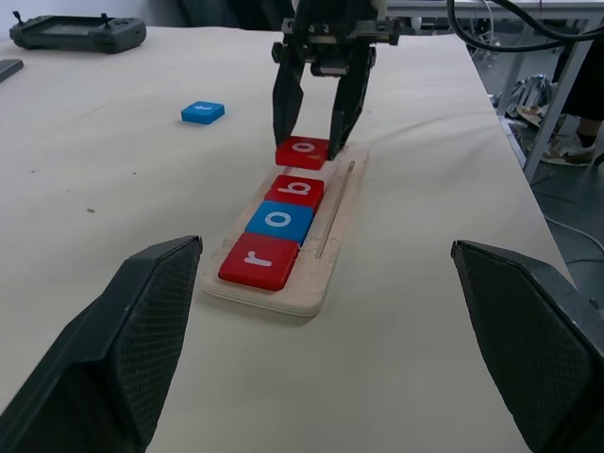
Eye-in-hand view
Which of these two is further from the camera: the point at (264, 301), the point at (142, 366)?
The point at (264, 301)
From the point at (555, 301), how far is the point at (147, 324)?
7.2 cm
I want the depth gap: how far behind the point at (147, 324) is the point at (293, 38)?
16.1 cm
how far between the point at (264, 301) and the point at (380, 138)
18.7 cm
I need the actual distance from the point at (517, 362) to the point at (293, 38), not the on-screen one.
21.8 cm
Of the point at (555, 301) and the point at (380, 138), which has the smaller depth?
The point at (555, 301)
